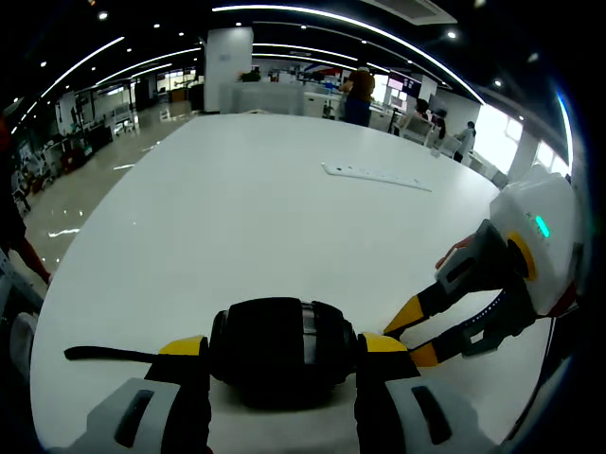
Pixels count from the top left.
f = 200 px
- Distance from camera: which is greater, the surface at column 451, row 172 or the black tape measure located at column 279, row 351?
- The surface at column 451, row 172.
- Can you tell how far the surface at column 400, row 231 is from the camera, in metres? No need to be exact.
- 0.28 metres.
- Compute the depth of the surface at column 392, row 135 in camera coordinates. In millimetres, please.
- 857 millimetres.
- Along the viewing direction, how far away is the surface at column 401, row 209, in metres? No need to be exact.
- 0.32 metres.
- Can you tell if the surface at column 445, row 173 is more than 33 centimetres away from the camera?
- Yes.
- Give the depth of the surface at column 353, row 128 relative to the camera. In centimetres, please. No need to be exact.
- 77 centimetres.
